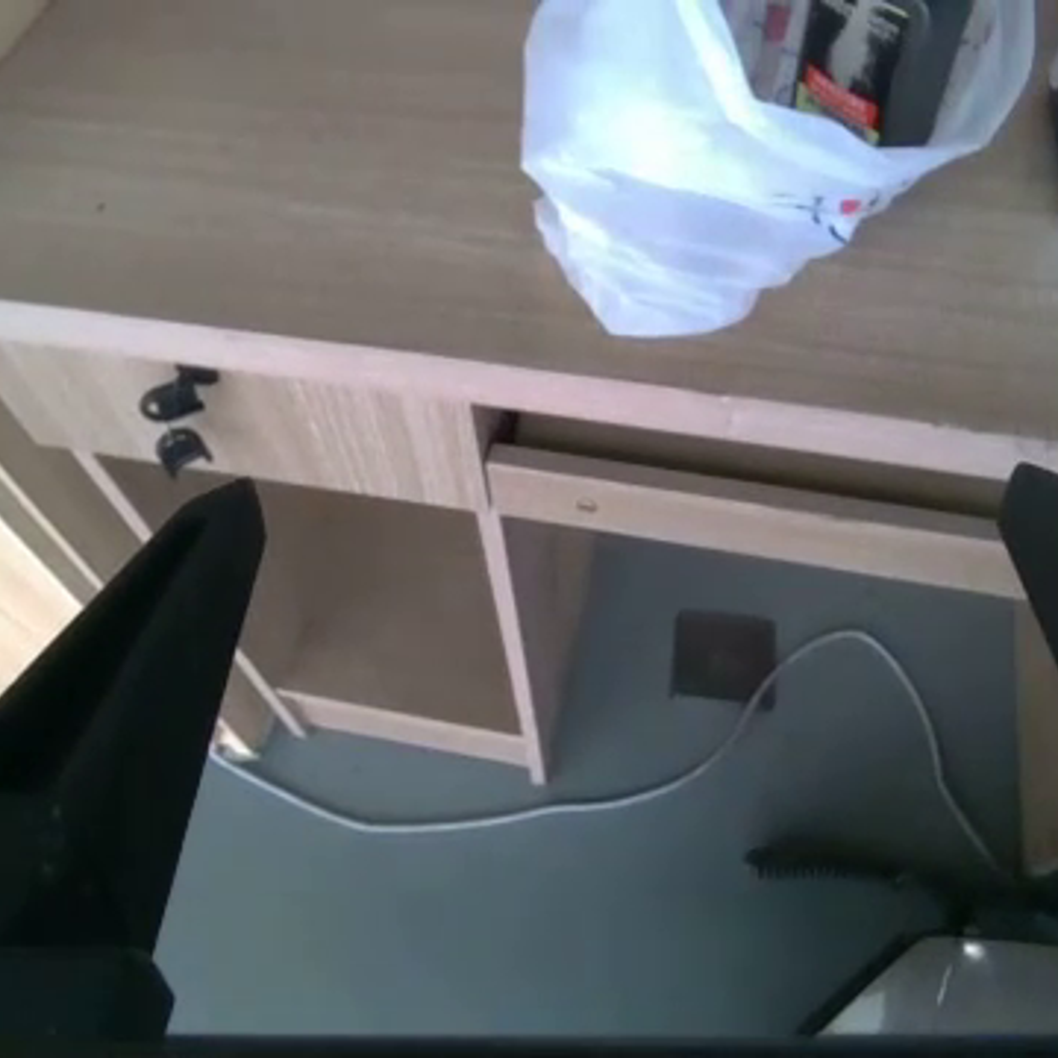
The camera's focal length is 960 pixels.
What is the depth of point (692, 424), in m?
0.428
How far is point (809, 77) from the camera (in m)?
0.441
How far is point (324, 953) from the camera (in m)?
0.976
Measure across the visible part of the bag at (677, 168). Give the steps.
Physical size ≈ 16.6 cm
Opposite edges: (524, 168), (936, 168)
Apparent size = 936 - 524 = 412 px
